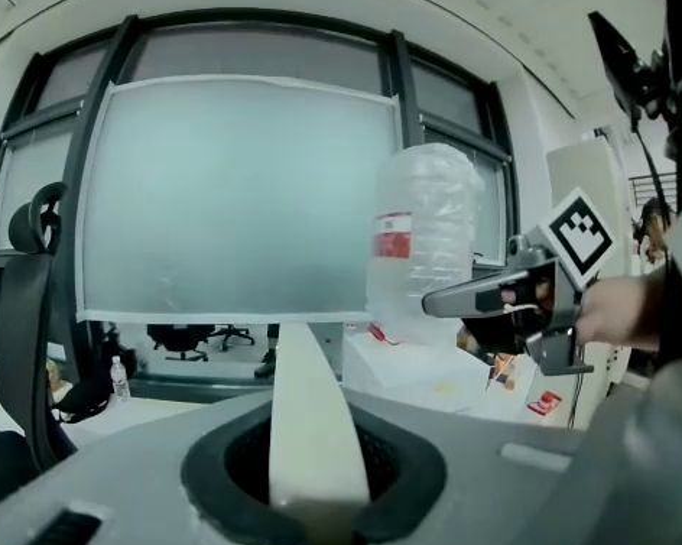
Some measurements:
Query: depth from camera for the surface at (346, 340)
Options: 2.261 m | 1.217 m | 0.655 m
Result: 0.655 m
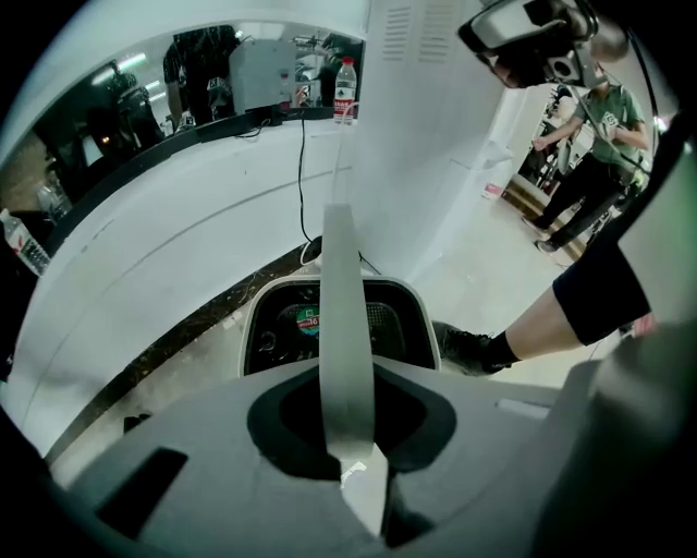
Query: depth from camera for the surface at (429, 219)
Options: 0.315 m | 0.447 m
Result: 0.315 m
